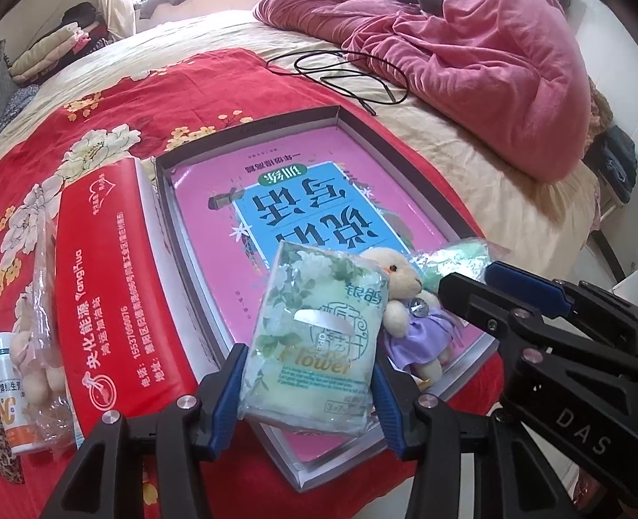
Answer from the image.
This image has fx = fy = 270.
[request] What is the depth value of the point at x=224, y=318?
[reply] ~183 mm
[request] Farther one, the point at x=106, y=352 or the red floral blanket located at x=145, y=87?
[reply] the red floral blanket located at x=145, y=87
